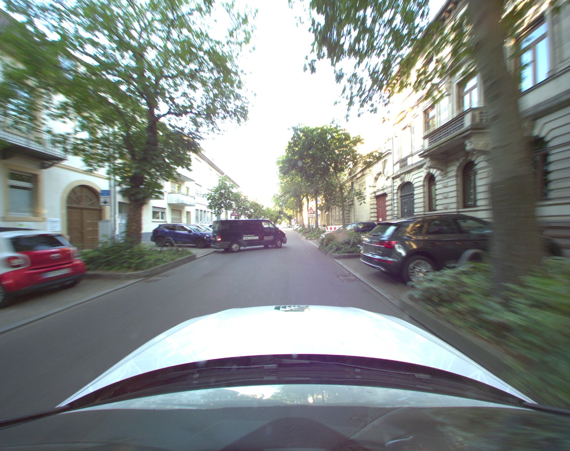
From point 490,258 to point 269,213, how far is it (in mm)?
69475

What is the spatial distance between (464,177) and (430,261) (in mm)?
8452

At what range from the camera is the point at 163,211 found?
19864 millimetres

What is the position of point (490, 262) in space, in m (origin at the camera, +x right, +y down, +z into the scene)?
(2.83, 0.53, 3.00)

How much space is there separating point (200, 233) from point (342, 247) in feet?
31.0

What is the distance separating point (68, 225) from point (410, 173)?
2036cm

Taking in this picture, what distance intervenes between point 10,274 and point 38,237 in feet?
3.04

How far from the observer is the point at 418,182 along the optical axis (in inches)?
542

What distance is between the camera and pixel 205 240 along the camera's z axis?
46.9ft

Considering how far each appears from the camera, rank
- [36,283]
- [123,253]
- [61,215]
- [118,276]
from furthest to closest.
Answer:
[61,215]
[123,253]
[118,276]
[36,283]

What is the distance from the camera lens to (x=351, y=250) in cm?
962

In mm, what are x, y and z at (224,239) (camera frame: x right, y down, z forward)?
(-3727, 894, 12394)

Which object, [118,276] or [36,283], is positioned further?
[118,276]

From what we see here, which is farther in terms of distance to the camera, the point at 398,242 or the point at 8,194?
the point at 8,194

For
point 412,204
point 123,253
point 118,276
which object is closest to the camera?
point 118,276

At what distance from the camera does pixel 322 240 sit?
1276 centimetres

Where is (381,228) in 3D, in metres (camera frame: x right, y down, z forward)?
(2.49, 0.10, 5.74)

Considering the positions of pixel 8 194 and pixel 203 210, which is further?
pixel 203 210

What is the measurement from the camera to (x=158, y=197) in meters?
8.59

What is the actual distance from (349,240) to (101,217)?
14.9 metres

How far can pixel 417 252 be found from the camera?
5.27 m

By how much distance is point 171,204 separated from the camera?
68.2 feet

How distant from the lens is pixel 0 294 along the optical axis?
167 inches
